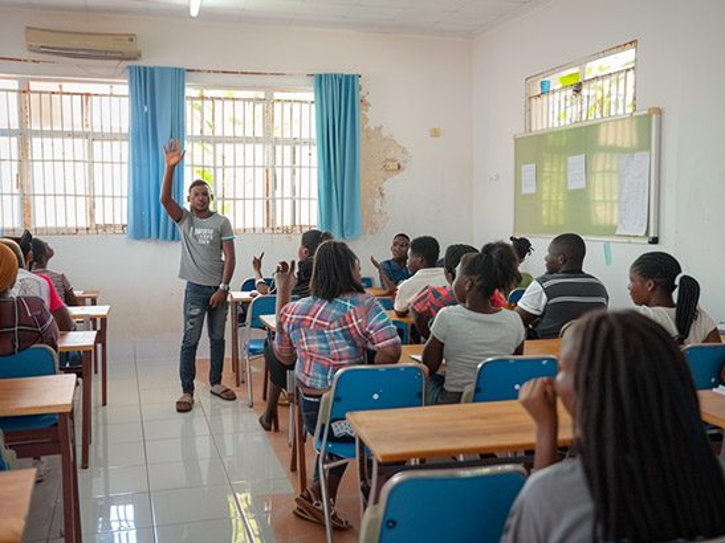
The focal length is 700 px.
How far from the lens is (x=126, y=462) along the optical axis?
4.16 meters

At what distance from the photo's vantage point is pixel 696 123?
16.0 ft

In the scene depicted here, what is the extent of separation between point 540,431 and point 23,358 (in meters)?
2.50

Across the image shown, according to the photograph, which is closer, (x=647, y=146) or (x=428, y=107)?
(x=647, y=146)

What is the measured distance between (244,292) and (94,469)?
283 cm

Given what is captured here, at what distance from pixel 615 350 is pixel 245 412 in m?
4.39

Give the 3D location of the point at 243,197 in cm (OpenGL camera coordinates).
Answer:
(-130, 80, -760)

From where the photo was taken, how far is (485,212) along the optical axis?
795cm

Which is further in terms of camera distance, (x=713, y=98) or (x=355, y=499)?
(x=713, y=98)

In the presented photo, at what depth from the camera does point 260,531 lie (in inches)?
126

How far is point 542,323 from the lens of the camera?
13.7 ft

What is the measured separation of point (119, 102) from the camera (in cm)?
720

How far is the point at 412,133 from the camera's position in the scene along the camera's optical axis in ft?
26.1

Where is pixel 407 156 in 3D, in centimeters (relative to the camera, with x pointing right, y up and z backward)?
(52, 131, -798)

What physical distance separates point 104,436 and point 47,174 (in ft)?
11.5

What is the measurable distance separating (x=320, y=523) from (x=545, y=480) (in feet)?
7.52

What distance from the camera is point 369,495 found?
2502 millimetres

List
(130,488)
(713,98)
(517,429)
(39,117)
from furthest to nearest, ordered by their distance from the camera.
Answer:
(39,117)
(713,98)
(130,488)
(517,429)

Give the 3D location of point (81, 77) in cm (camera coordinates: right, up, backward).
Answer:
(-279, 193, -692)

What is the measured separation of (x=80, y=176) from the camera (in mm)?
7166

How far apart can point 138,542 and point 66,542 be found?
42cm

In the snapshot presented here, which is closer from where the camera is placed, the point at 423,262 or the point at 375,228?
the point at 423,262

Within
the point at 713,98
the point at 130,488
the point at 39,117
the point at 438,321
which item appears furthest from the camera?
the point at 39,117
